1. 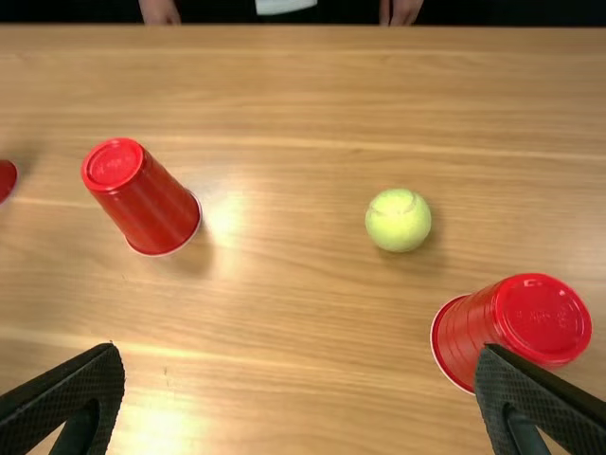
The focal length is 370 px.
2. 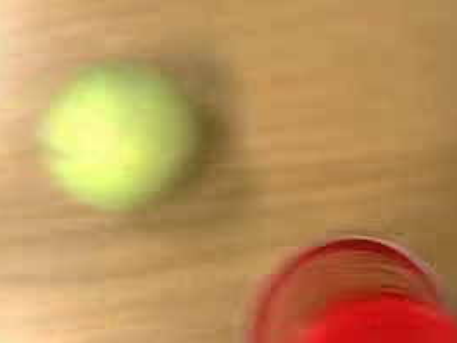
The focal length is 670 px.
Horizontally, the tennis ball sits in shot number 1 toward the right.
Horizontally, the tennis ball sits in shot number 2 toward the left.
